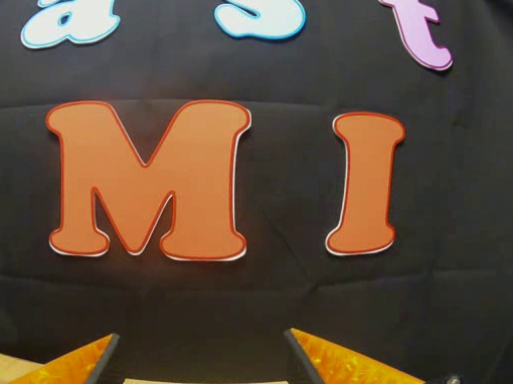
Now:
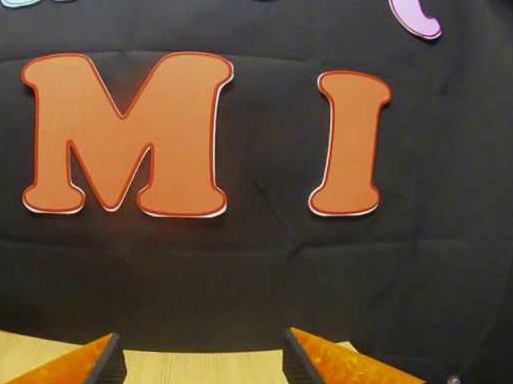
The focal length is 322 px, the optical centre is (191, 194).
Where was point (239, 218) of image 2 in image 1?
[259, 260]
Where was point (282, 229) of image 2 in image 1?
[299, 269]
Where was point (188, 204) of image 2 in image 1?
[209, 248]
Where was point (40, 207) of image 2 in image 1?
[66, 250]
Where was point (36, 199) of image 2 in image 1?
[62, 242]
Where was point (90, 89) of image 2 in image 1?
[113, 138]
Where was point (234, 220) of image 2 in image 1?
[254, 262]
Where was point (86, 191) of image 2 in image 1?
[110, 236]
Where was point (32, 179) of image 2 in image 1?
[58, 223]
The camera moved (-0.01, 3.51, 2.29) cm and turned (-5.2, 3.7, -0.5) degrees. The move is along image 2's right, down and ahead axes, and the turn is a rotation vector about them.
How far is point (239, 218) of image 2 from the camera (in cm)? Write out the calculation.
In image 1: (259, 260)
Lens distortion: too large to triangulate
Depth by eye: about 53.6 cm
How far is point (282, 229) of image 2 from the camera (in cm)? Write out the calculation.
In image 1: (299, 269)
Lens distortion: too large to triangulate
Depth by eye: about 54.2 cm
